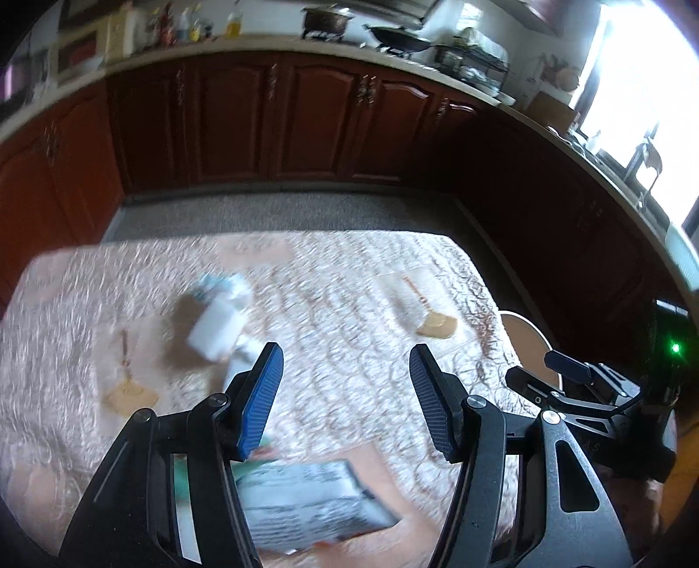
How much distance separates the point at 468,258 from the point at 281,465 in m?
0.42

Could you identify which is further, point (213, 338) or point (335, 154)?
point (335, 154)

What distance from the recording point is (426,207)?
1.59 m

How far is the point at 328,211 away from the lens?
4.394 feet

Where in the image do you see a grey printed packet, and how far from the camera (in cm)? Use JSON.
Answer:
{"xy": [305, 493], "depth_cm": 15.8}

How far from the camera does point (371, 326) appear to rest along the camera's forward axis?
12.67 inches

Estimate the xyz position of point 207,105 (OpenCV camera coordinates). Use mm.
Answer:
(-592, -776, 849)

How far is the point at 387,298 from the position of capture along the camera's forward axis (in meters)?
0.35

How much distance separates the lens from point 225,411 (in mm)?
71

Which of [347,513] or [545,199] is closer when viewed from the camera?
[347,513]

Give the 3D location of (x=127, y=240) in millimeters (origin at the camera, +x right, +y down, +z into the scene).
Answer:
(-1007, -214, 929)

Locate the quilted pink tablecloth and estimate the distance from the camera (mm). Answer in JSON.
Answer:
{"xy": [349, 279], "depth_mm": 358}

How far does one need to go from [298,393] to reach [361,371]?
7.2 cm

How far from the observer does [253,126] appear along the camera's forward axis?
1.01 m

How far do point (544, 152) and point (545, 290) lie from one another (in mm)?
714

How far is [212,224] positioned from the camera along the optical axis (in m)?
1.11

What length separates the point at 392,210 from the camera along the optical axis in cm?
147.5

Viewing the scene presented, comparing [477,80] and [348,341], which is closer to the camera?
[348,341]

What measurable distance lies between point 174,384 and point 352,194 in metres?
1.43
